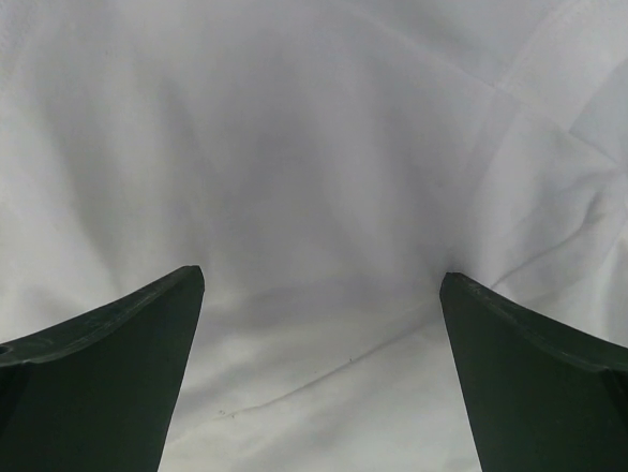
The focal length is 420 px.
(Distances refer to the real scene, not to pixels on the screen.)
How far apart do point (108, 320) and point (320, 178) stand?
0.081m

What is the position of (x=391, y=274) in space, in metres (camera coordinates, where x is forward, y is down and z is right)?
(0.154, 0.014, 0.029)

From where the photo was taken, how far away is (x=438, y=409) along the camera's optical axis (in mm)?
168

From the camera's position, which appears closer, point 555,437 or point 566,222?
point 555,437

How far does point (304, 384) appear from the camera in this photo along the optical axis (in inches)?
6.83

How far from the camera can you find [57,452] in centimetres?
7.5

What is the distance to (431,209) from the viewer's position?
0.478 feet

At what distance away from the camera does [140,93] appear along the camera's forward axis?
0.149 m

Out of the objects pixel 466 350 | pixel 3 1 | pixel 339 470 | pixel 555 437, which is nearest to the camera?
pixel 555 437

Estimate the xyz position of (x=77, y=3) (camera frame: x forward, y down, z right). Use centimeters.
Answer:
(14.2, -7.8, -8.0)

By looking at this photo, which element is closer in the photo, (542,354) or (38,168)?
(542,354)

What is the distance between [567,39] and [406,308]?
0.103 meters

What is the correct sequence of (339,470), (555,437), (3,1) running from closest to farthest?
(555,437), (3,1), (339,470)

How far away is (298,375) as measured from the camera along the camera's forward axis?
0.566 ft

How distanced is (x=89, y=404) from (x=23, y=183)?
0.391 feet

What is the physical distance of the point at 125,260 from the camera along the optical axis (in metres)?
0.168

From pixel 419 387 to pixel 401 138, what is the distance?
0.320 feet

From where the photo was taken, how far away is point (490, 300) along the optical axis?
11.1 cm

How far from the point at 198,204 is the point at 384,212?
0.224 ft

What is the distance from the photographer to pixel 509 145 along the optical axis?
0.446 ft

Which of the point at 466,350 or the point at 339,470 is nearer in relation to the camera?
the point at 466,350

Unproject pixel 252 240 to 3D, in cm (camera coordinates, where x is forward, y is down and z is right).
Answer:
(15.8, 0.2, -2.3)

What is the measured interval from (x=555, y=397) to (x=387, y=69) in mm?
105
